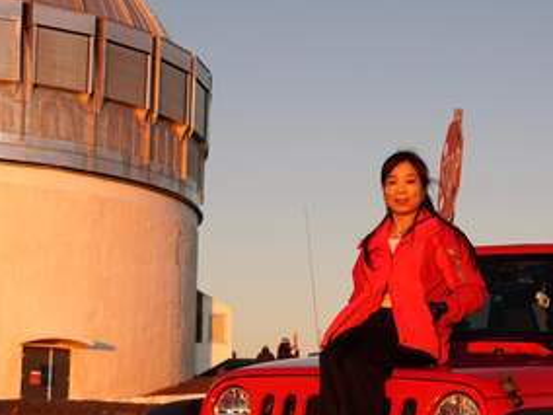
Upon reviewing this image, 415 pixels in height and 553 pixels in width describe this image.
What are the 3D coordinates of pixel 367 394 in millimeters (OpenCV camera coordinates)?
(410, 846, 5831)

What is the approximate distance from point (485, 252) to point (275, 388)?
2100mm

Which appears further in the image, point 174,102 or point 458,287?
point 174,102

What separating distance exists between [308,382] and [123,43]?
29.9m

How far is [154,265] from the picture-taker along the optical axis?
36.2 meters

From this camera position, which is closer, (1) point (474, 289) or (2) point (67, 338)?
(1) point (474, 289)

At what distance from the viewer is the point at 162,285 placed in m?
36.4

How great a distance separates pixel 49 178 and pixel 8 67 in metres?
3.05

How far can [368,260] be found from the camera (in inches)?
263

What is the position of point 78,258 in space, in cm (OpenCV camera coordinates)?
(-525, 135, 3438)

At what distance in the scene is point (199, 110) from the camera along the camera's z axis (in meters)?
38.8

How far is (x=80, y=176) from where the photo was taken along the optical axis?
34.8m

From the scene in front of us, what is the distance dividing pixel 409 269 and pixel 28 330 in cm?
2807

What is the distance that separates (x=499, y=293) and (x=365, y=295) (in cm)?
134

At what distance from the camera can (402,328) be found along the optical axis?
20.6ft

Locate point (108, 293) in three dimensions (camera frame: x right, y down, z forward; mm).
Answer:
(-4537, 2307, 34826)

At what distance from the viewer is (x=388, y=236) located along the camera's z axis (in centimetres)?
669

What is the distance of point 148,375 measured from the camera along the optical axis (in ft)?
117

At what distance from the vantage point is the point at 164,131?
37.2m

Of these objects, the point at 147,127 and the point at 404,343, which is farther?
the point at 147,127

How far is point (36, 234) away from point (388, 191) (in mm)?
28021
